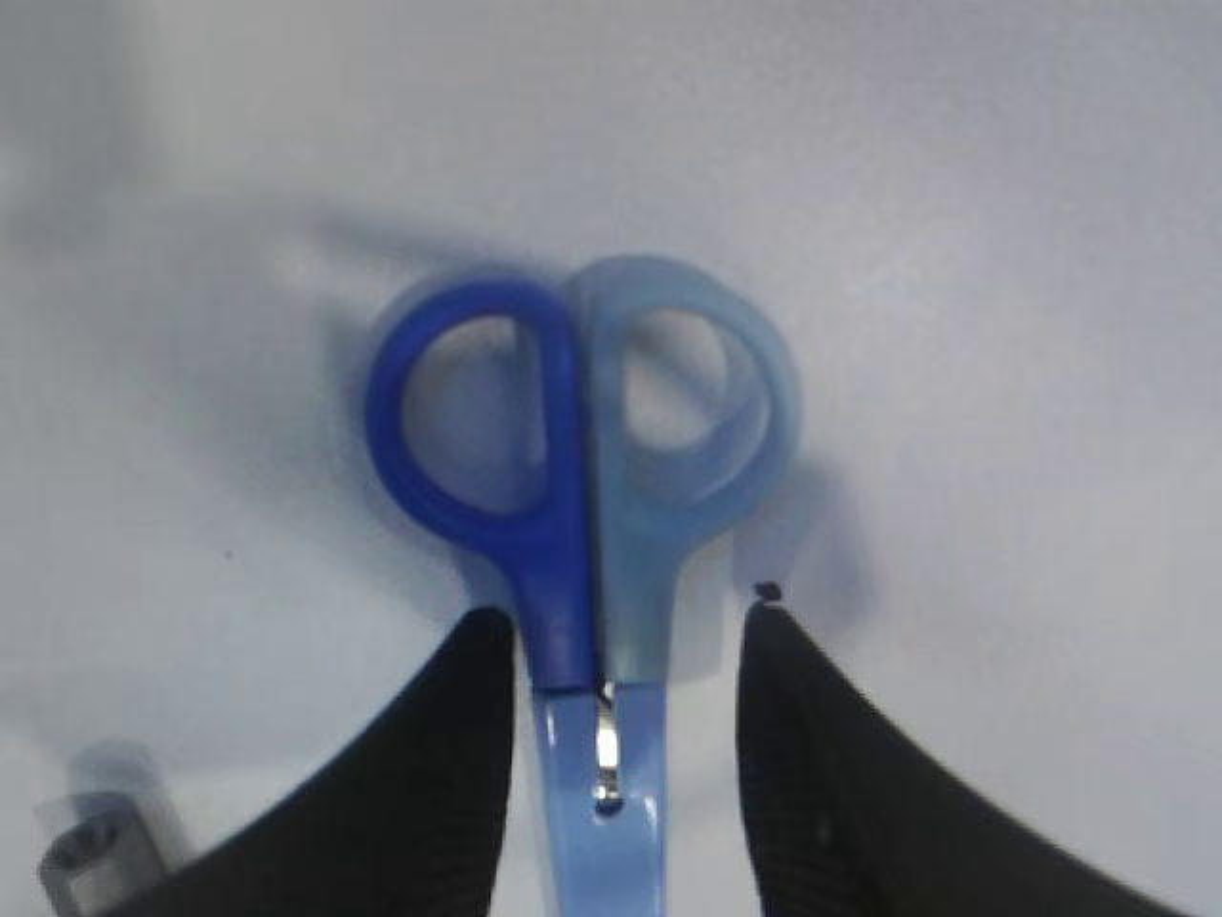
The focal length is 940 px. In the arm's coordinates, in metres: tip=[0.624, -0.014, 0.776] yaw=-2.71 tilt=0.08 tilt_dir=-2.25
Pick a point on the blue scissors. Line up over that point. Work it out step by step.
Blue scissors: at (592, 558)
Where the gripper would land: (628, 659)
Offset right in the picture ≈ -0.004 m
Offset up in the picture ≈ 0.014 m
Picture right, in the arm's axes = (cos(yaw), sin(yaw)) = (cos(-2.71), sin(-2.71)) = (-0.908, -0.418)
Picture up, in the arm's axes = (-sin(yaw), cos(yaw)) = (0.418, -0.908)
Move = offset right × picture right + offset up × picture up = -0.004 × (-0.908, -0.418) + 0.014 × (0.418, -0.908) = (0.009, -0.011) m
Goal = tip + move = (0.624, -0.014) + (0.009, -0.011) = (0.633, -0.025) m
Distance to move = √(0.009² + (-0.011)²) = 0.014 m
Lined up already (within 0.02 m)? 0.014 < 0.02, so yes
